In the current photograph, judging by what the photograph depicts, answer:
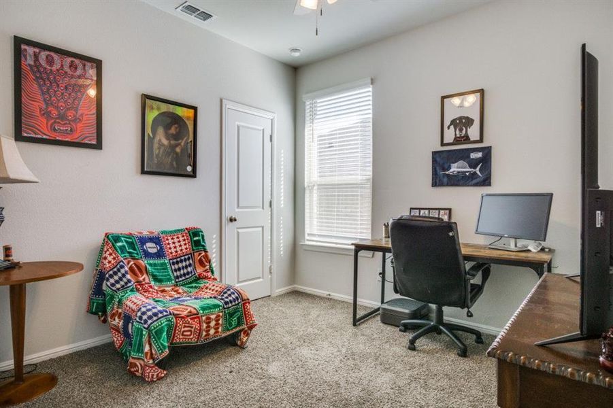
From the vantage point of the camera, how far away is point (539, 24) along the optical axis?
2.84m

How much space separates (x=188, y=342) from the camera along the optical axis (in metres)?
2.38

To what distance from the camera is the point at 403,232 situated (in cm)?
258

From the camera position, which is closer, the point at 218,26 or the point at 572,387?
the point at 572,387

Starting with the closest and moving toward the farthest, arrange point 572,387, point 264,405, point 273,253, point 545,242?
1. point 572,387
2. point 264,405
3. point 545,242
4. point 273,253

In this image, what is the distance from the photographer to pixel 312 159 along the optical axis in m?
4.37

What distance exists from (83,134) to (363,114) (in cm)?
266

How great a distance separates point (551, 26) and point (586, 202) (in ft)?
9.02

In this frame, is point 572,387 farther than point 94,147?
No

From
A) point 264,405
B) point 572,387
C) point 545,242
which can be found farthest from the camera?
point 545,242

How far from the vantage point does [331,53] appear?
4.09 m

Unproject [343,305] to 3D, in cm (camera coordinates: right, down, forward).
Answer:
(40, 111, 387)

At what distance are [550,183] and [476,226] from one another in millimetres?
633

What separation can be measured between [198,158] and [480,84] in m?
2.70

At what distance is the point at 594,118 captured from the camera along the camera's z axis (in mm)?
971

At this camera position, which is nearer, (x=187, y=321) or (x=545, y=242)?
(x=187, y=321)

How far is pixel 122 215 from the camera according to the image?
9.71 feet

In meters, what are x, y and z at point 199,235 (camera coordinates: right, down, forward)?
(-0.97, 0.29, 3.24)

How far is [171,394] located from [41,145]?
75.9 inches

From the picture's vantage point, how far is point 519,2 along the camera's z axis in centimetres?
293

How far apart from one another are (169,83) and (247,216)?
155cm

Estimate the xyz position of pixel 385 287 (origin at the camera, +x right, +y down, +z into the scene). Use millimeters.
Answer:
(838, 885, 3775)

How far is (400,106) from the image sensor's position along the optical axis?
3631mm
